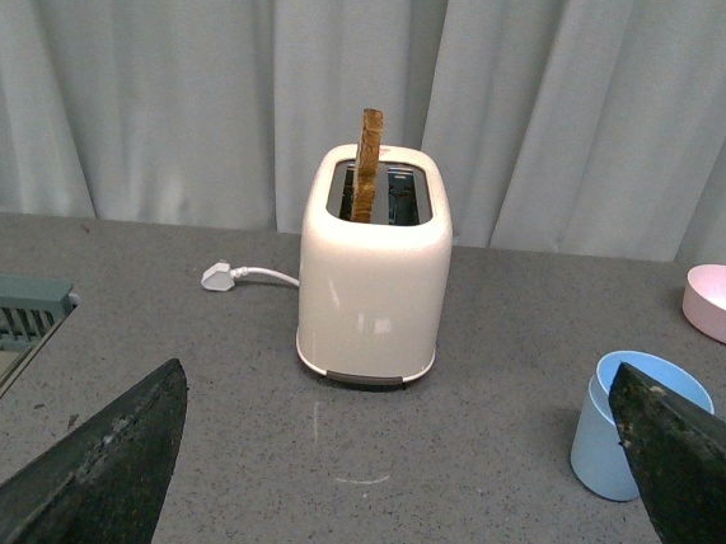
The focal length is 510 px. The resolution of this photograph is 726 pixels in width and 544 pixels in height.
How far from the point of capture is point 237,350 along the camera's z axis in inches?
20.18

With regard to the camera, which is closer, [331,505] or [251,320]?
[331,505]

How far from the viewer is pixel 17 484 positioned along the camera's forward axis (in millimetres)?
64

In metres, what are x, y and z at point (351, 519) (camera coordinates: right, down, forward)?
(-0.008, 0.182, 0.367)

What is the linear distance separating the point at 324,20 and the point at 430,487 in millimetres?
498

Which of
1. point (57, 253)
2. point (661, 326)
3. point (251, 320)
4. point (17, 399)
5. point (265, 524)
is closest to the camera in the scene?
point (265, 524)

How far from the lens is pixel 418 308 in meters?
0.431

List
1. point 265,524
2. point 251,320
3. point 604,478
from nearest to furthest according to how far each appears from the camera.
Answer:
point 265,524
point 604,478
point 251,320

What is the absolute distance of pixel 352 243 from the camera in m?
0.401

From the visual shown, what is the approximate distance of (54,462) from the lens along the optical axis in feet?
0.222

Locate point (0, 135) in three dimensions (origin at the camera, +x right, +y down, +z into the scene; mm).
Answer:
(-494, -186, 676)

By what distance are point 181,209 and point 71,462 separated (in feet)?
2.317

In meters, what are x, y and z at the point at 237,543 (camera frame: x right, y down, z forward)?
(-0.088, 0.189, 0.344)

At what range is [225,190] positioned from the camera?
0.707 metres

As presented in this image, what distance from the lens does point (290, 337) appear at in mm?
534

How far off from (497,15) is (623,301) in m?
0.374

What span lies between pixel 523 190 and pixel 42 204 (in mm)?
677

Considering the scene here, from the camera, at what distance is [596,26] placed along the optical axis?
1.838 ft

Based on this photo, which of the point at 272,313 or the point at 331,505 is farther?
the point at 272,313

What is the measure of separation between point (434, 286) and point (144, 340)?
305 mm

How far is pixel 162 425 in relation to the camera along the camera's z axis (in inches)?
3.40

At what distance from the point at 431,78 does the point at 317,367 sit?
378mm

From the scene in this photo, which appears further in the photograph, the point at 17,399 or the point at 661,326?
the point at 661,326
